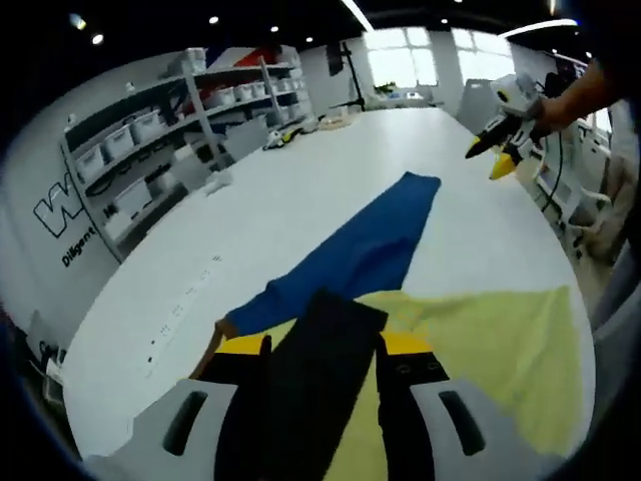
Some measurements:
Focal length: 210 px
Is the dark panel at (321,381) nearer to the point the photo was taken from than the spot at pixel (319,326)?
yes

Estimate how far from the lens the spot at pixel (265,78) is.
256.6 cm from the camera.

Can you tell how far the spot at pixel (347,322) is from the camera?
Close to 20.4 cm.

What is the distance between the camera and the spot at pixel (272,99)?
Around 281.0 cm.

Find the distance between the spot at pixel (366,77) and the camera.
Its depth is about 415.4 cm.

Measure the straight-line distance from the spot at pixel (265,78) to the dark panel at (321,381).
About 372.2 cm, straight-line.

